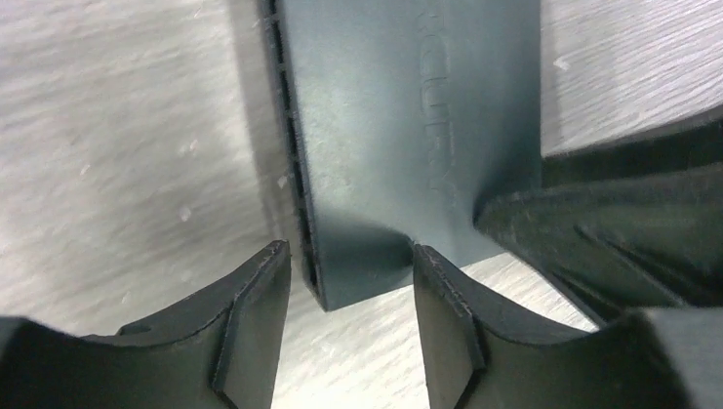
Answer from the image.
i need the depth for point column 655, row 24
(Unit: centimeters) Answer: 22.3 cm.
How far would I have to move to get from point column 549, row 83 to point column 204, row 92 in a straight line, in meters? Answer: 0.155 m.
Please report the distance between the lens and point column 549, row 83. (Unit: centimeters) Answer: 19.9 cm.
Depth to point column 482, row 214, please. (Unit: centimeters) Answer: 16.1 cm.
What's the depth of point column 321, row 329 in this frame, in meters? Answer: 0.172 m.
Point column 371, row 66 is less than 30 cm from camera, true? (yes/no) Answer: Yes.
